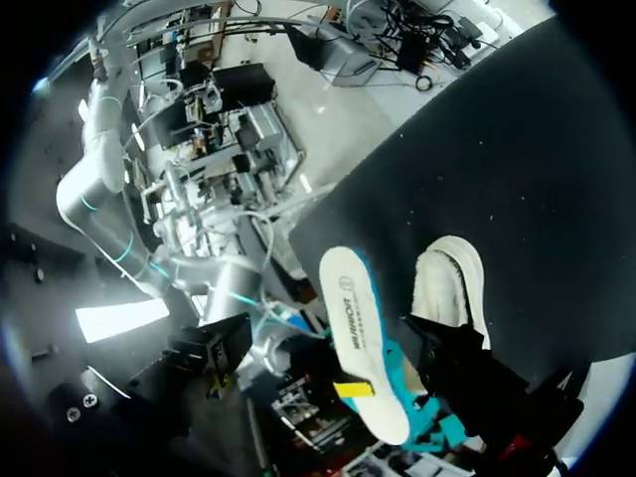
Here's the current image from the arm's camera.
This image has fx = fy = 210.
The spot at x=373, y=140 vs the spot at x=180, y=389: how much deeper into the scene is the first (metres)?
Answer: 1.018
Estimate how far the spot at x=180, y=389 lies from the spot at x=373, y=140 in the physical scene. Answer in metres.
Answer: 1.241
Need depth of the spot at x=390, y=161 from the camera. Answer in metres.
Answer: 0.252
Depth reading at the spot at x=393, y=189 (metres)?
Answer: 0.272
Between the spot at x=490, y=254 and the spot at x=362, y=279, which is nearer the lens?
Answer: spot at x=362, y=279
